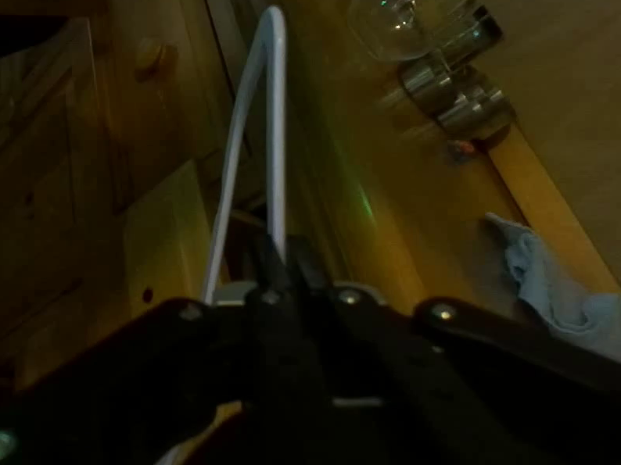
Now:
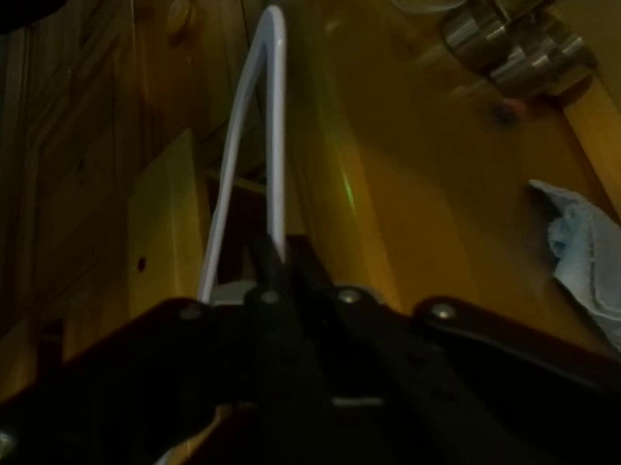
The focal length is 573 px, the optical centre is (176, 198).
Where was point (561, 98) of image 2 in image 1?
[487, 142]
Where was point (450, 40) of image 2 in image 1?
[409, 85]
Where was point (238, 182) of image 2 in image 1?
[232, 213]
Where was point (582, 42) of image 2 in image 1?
[501, 94]
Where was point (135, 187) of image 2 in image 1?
[130, 218]
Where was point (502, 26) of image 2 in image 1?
[447, 75]
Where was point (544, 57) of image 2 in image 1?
[478, 104]
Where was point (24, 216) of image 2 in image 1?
out of view
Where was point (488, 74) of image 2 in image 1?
[436, 118]
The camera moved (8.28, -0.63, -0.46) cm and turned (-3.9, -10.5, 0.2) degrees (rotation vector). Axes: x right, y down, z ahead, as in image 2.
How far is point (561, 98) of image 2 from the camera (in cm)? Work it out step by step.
Match in image 1: (487, 142)
Lens distortion: small
With the camera's turn undone = (487, 142) rotated by (3.9, 10.5, -0.2) degrees = (644, 91)
Shift in x = 644 - 561 = 83 px
Pixels from centre = 644 - 176 = 468 px
Depth = (focal length * move right - pixels from centre * move ahead) / shift = (573 * 8.28 - 468 * (-0.46)) / 83 = (4744.44 - (-215.28)) / 83 = 4959.72 / 83 = 59.8 cm
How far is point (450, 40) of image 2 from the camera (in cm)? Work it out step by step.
Match in image 1: (409, 85)
Lens distortion: small
With the camera's turn undone = (409, 85) rotated by (3.9, 10.5, -0.2) degrees = (548, 29)
Shift in x = 548 - 450 = 98 px
Pixels from centre = 548 - 176 = 372 px
Depth = (focal length * move right - pixels from centre * move ahead) / shift = (573 * 8.28 - 372 * (-0.46)) / 98 = (4744.44 - (-171.12)) / 98 = 4915.56 / 98 = 50.2 cm
